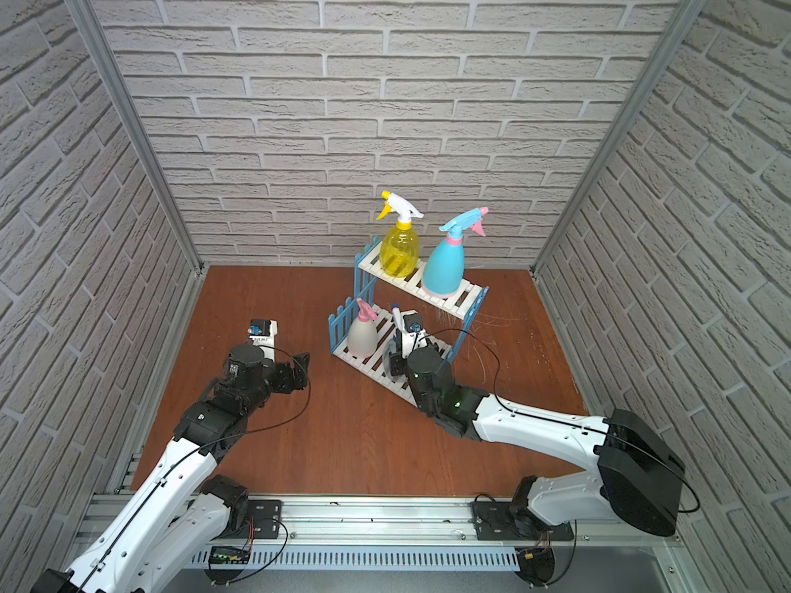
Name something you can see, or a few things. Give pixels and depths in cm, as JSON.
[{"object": "small green circuit board", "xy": [218, 555], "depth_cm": 73.5}, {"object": "black round connector", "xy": [536, 565], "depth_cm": 71.1}]
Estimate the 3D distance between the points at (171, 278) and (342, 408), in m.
0.67
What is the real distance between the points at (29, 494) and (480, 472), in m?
0.88
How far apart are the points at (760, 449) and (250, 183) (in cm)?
120.2
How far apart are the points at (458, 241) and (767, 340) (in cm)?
50.6
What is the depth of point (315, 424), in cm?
88.7
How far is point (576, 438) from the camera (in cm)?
47.0
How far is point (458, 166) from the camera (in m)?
0.99
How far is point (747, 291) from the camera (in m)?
0.60
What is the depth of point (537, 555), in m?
0.72
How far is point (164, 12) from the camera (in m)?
0.73
